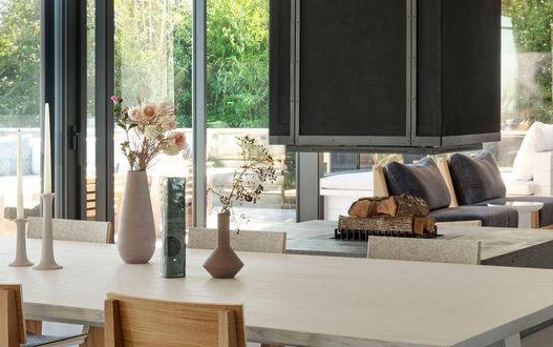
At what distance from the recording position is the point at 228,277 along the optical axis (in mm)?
3873

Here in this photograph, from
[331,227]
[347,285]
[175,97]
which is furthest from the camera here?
[175,97]

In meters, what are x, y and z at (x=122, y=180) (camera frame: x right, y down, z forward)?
(-1.08, 0.05, 9.04)

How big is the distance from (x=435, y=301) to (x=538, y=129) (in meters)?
9.03

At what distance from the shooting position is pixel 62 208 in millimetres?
8480

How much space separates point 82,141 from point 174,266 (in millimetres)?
4834

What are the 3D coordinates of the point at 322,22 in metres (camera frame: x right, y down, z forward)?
(0.22, -0.72, 6.34)

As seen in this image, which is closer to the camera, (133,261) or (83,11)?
(133,261)

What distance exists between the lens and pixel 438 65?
605 cm

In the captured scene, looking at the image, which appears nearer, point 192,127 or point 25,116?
point 25,116

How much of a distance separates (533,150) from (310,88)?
612 cm

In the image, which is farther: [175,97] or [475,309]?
[175,97]

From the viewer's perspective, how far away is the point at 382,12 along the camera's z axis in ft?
20.3

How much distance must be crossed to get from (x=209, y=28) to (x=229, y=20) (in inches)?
10.2

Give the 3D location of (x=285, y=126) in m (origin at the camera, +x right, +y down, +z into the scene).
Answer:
(0.05, -0.23, 6.50)

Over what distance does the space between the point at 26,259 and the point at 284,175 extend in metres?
6.94

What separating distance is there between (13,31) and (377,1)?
298 cm

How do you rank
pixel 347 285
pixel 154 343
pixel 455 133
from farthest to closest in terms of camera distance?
pixel 455 133 → pixel 347 285 → pixel 154 343

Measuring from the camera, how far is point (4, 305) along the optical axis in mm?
3087

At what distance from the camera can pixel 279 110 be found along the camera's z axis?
6495 millimetres

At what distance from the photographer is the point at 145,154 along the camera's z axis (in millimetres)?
4064

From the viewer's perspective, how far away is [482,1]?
256 inches

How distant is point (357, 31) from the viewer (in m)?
6.26
